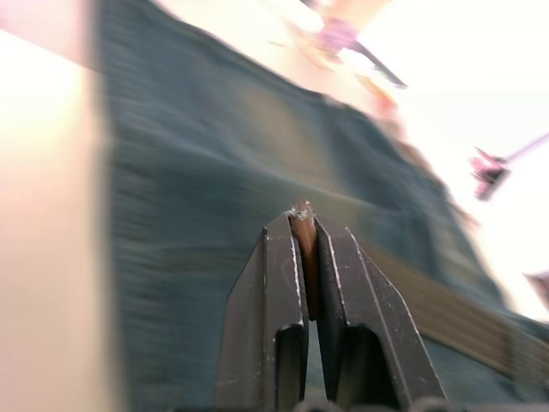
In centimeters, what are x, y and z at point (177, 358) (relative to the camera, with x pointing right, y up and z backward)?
(-3.5, -5.5, -12.0)

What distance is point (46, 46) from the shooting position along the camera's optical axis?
0.563 ft

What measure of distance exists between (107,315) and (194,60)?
0.662 feet

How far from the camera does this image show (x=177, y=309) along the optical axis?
130mm

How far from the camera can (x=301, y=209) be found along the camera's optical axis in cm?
9.2

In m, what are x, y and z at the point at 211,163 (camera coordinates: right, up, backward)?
(-0.035, 0.022, -0.187)

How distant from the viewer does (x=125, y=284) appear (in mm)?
124

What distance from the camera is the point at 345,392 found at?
6.5cm

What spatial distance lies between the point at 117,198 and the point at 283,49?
0.339 m

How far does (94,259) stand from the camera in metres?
0.124

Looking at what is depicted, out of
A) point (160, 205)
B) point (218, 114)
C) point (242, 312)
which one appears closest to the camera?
point (242, 312)

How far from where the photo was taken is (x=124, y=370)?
10.8 centimetres

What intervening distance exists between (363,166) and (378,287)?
0.274m

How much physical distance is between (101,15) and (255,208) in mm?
163

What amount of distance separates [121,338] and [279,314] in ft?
0.259

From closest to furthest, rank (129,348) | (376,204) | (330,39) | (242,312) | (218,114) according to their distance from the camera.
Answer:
(242,312), (129,348), (218,114), (376,204), (330,39)

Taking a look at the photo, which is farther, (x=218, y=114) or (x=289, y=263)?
(x=218, y=114)

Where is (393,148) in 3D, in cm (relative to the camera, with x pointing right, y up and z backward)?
(14.5, 6.8, -41.2)

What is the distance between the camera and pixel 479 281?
0.353m

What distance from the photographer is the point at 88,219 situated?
131 millimetres

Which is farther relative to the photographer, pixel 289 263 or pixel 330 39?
pixel 330 39

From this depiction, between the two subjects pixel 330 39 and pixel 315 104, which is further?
pixel 330 39

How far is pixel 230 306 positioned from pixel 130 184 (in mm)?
105
